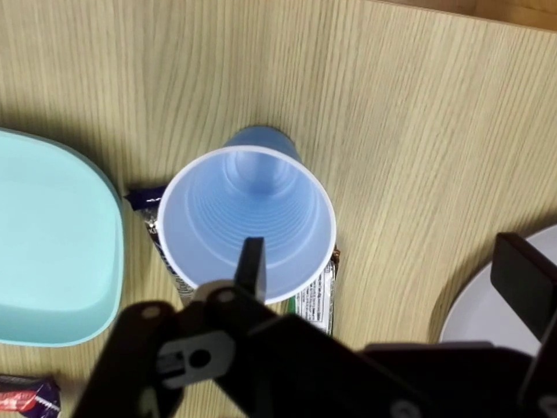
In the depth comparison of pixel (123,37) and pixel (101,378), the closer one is pixel (101,378).
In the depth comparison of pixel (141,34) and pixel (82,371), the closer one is pixel (141,34).
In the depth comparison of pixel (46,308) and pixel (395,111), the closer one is pixel (395,111).
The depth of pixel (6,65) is three hundred three millimetres.
